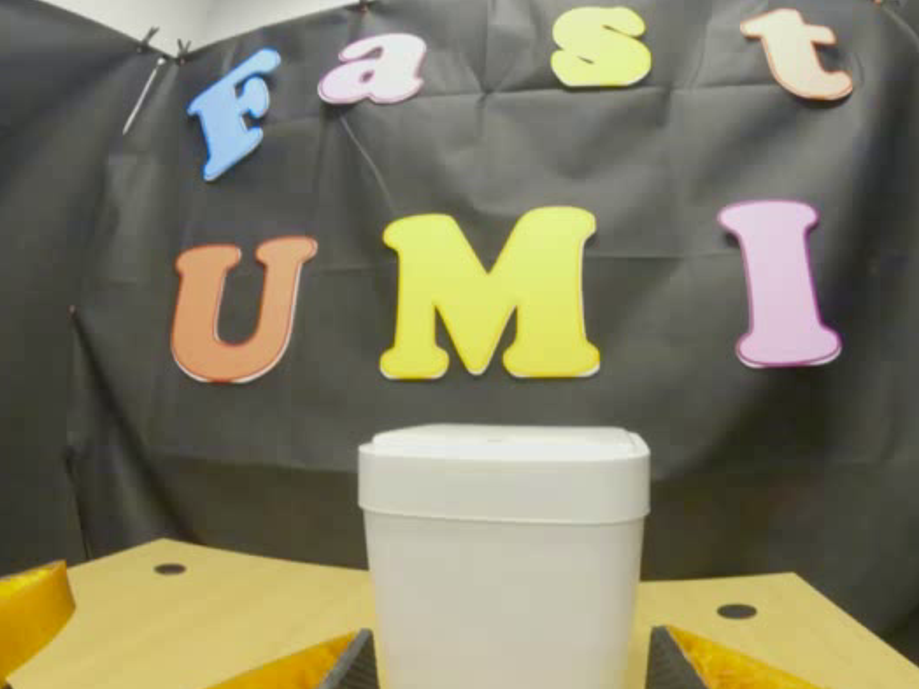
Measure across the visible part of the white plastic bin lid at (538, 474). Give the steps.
Real size: about 19.7 cm
Edge pixels: (358, 470), (647, 477)
Apparent size = sqrt((647 - 358)^2 + (477 - 470)^2) = 289 px
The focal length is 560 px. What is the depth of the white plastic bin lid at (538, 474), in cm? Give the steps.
Depth = focal length * real size / apparent size = 560 * 19.7 / 289 = 38.2 cm
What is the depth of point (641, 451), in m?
0.362
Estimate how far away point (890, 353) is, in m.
0.753
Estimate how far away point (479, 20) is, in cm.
93.4
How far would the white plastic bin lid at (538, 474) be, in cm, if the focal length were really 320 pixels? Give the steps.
Depth = focal length * real size / apparent size = 320 * 19.7 / 289 = 21.8 cm
